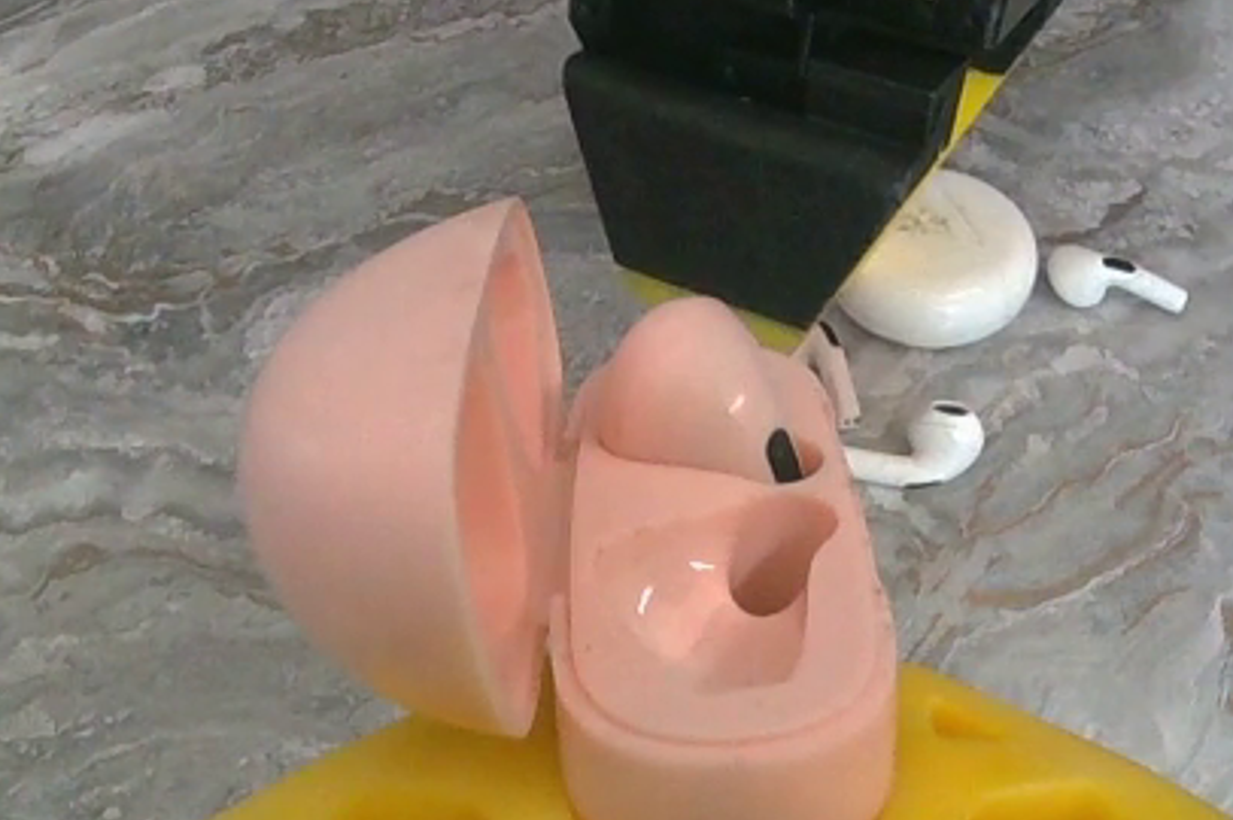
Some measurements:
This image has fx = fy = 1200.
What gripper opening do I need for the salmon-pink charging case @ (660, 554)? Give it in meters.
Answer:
0.04 m
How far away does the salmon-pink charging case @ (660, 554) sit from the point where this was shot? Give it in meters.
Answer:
0.08 m
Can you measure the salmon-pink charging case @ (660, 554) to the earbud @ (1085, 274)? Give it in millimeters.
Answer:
221 mm
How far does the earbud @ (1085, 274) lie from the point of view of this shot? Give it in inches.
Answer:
11 in
